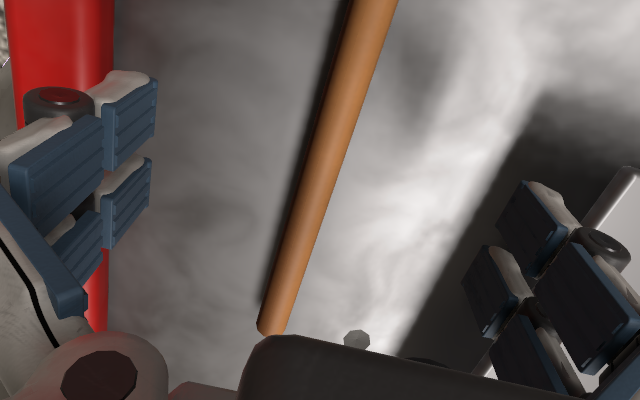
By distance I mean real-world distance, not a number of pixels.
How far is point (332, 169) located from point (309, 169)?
1.0 centimetres

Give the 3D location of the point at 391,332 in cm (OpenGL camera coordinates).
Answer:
(4.5, -8.3, -27.0)

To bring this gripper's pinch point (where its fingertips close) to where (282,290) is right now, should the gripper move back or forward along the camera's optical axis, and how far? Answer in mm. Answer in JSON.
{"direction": "forward", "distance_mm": 83}

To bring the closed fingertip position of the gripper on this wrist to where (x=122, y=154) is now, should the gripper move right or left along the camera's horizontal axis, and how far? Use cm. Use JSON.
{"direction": "left", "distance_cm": 5.7}

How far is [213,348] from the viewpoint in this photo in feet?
0.94

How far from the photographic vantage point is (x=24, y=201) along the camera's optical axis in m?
0.08

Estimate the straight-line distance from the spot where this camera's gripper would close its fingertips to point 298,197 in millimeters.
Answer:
57

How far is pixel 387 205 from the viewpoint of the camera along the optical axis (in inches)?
8.73

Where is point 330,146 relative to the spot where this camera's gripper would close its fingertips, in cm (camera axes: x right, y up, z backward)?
(0.2, 2.0, -3.8)

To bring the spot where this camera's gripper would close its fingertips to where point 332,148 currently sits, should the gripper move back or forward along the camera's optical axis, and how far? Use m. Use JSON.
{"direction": "forward", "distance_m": 0.038}

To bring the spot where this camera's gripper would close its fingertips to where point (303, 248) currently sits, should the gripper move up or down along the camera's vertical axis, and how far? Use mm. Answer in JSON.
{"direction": "down", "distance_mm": 27}

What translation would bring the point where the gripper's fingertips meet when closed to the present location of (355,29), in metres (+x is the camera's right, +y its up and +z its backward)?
(0.011, 0.062, -0.013)

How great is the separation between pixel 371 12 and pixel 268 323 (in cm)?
17.1

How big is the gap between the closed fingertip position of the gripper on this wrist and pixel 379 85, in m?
0.07

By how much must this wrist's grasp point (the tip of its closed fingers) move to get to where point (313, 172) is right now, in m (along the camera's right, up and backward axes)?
(-0.005, 0.010, -0.045)

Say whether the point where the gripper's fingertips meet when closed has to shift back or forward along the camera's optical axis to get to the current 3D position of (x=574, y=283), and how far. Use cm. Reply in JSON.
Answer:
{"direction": "back", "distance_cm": 4.0}

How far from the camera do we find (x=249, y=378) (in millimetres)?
30

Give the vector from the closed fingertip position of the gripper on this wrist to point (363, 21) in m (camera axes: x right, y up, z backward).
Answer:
(0.014, 0.064, -0.011)

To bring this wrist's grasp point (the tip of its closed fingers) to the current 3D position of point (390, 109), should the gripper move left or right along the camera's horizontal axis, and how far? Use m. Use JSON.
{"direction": "right", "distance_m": 0.029}
